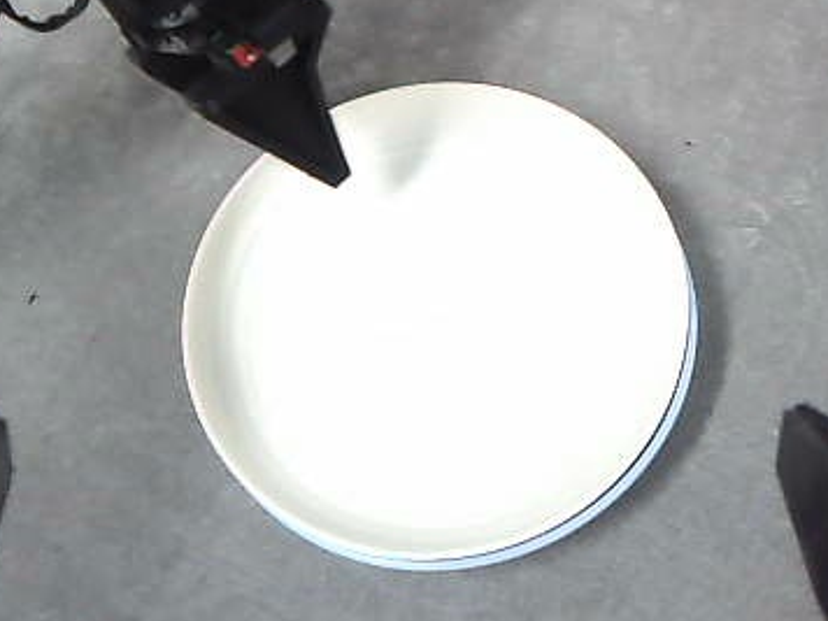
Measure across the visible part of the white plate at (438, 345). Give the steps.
True size ≈ 20.0 cm
Opposite edges: (230, 466), (652, 189)
Size in the image = sqrt((652 - 230)^2 + (466 - 189)^2) = 505 px
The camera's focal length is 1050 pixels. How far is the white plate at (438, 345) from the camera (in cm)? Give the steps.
Depth = focal length * true size / size in the image = 1050 * 20.0 / 505 = 41.6 cm
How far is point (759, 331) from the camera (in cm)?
41.7
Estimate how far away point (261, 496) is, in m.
0.394
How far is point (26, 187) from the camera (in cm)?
53.3
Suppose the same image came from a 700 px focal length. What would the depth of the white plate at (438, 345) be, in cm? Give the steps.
Depth = focal length * true size / size in the image = 700 * 20.0 / 505 = 27.7 cm
